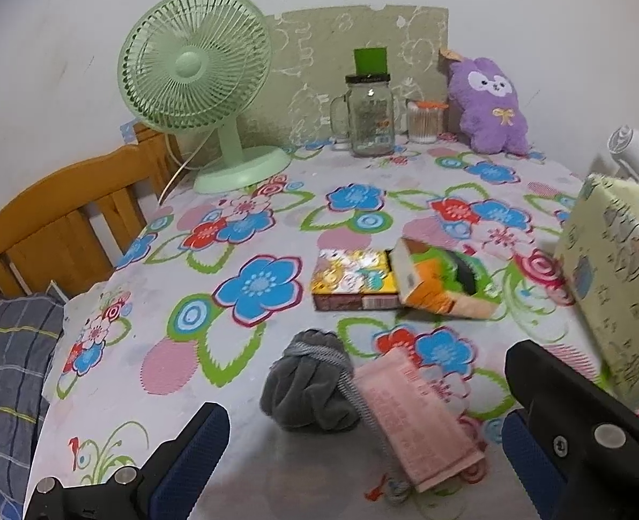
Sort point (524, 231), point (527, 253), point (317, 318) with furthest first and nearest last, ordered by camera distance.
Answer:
point (524, 231) → point (527, 253) → point (317, 318)

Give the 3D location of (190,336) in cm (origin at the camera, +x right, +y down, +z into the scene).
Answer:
(-10.7, 5.8, 25.2)

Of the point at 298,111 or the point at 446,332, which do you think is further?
the point at 298,111

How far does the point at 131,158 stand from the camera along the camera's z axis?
58.3 centimetres

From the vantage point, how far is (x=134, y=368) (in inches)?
9.16

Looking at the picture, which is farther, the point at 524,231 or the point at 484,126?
the point at 484,126

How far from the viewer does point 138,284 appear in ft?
1.08

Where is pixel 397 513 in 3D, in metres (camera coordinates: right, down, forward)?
(0.035, 0.124, 0.124)

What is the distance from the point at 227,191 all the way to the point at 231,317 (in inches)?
11.41

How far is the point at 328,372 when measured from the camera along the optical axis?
0.555 ft

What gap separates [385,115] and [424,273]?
1.235ft

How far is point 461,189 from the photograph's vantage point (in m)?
0.39

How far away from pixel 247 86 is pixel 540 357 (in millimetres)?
452

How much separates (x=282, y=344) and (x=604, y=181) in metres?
0.28

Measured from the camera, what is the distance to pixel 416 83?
0.57m

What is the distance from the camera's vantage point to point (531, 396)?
2.71 inches

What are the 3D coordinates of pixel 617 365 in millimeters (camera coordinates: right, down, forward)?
(194, 61, 142)

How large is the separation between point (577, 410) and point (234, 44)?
461 mm

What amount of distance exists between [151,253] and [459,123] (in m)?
0.56

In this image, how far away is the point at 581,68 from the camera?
0.50 m

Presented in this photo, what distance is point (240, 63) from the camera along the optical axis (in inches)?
14.43

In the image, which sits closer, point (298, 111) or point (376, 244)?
point (376, 244)

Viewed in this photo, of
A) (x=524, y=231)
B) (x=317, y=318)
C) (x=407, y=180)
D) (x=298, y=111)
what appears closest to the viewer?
(x=317, y=318)
